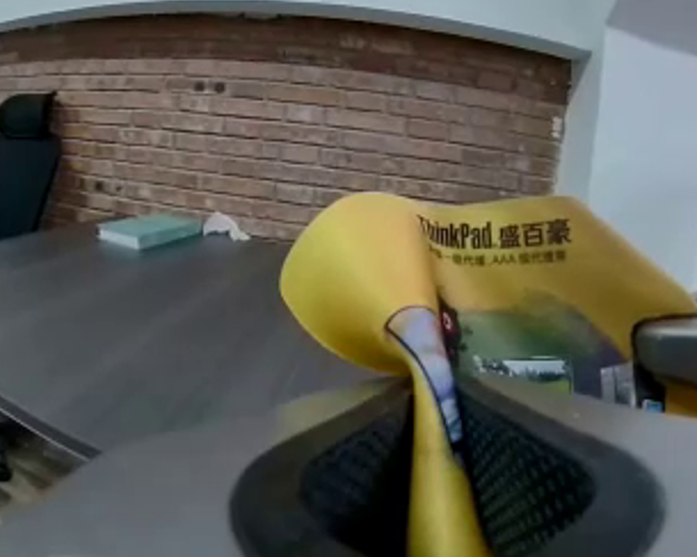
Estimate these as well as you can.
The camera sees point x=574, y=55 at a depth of 68.7 cm.
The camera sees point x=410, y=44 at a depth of 83.0 cm.
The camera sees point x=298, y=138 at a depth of 96.3 cm.
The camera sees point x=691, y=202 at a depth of 64.5 cm.
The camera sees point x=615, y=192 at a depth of 68.3 cm.
